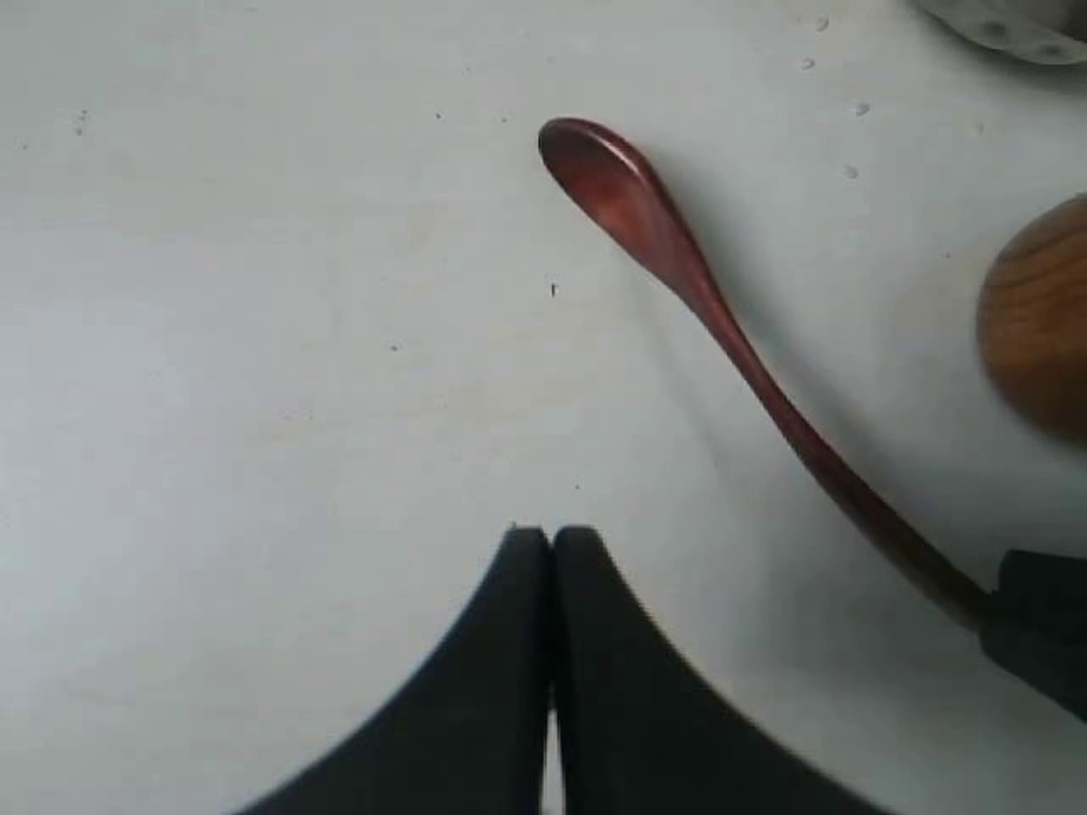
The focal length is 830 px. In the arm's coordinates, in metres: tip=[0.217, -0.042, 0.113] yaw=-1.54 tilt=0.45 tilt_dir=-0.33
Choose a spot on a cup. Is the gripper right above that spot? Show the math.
Cup: pixel (1040, 313)
Spot straight below the gripper: (476, 506)
Error right in the picture ≈ 0.137 m
Error up in the picture ≈ 0.052 m
Picture right, in the arm's axes = (cos(yaw), sin(yaw)) = (cos(-1.54), sin(-1.54)) = (0.031, -1.000)
Picture up, in the arm's axes = (-sin(yaw), cos(yaw)) = (1.000, 0.031)
Move = error right × picture right + error up × picture up = 0.137 × (0.031, -1.000) + 0.052 × (1.000, 0.031) = (0.056, -0.135) m
New position = tip + move = (0.217, -0.042) + (0.056, -0.135) = (0.273, -0.177) m
Length of the move = √(0.056² + (-0.135)²) = 0.146 m
Lined up (within 0.02 m)? 0.146 ≥ 0.02, so no
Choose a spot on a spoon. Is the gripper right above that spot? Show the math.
Spoon: pixel (680, 255)
Spot straight below the gripper: (476, 506)
Error right in the picture ≈ 0.056 m
Error up in the picture ≈ 0.071 m
Picture right, in the arm's axes = (cos(yaw), sin(yaw)) = (cos(-1.54), sin(-1.54)) = (0.031, -1.000)
Picture up, in the arm's axes = (-sin(yaw), cos(yaw)) = (1.000, 0.031)
Move = error right × picture right + error up × picture up = 0.056 × (0.031, -1.000) + 0.071 × (1.000, 0.031) = (0.073, -0.054) m
New position = tip + move = (0.217, -0.042) + (0.073, -0.054) = (0.290, -0.096) m
Length of the move = √(0.073² + (-0.054)²) = 0.091 m
Lined up (within 0.02 m)? 0.091 ≥ 0.02, so no
